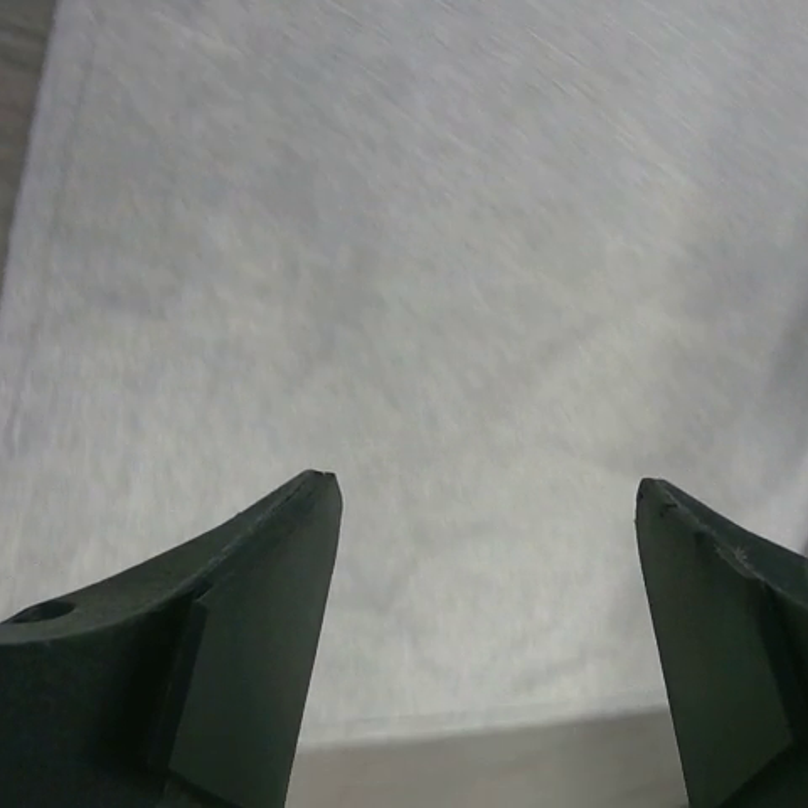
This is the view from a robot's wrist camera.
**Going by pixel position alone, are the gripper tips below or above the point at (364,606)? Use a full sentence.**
The gripper tips appear above the point at (364,606) in the photo.

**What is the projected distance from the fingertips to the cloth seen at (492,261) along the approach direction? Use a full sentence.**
Moving straight along its axis, the tool tip reaches the level of the cloth seen at (492,261) after 15.1cm.

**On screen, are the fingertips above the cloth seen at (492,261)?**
No.

